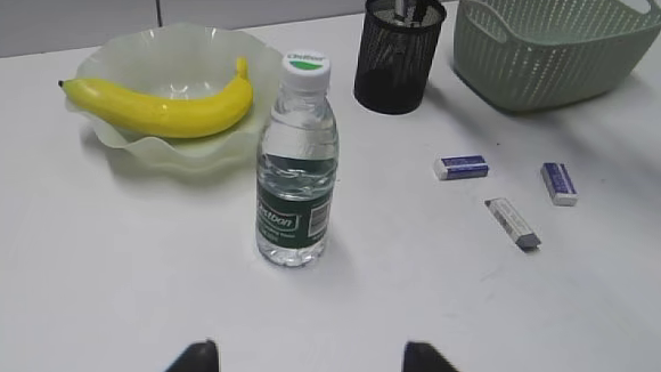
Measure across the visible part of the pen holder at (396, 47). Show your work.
True span ≈ 7.3 cm
Opposite edges: (361, 47), (432, 57)
Span in pixels = √((432 - 361)² + (57 - 47)²) = 72 px
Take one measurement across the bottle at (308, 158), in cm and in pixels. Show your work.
True span ≈ 5.4 cm
Opposite edges: (258, 157), (336, 159)
Span in pixels = √((336 - 258)² + (159 - 157)²) = 78 px
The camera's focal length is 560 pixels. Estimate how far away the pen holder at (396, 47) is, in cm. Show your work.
Distance from the camera = focal length × true span / span in pixels = 560 × 7.3 / 72 = 56.8 cm
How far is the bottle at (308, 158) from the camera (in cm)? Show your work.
Distance from the camera = focal length × true span / span in pixels = 560 × 5.4 / 78 = 38.8 cm
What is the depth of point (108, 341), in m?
0.40
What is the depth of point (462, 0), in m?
0.62
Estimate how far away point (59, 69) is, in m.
0.63
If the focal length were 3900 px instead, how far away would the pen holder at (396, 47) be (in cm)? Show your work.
Distance from the camera = focal length × true span / span in pixels = 3900 × 7.3 / 72 = 395.4 cm
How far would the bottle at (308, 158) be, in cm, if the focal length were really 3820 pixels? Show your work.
Distance from the camera = focal length × true span / span in pixels = 3820 × 5.4 / 78 = 264.5 cm
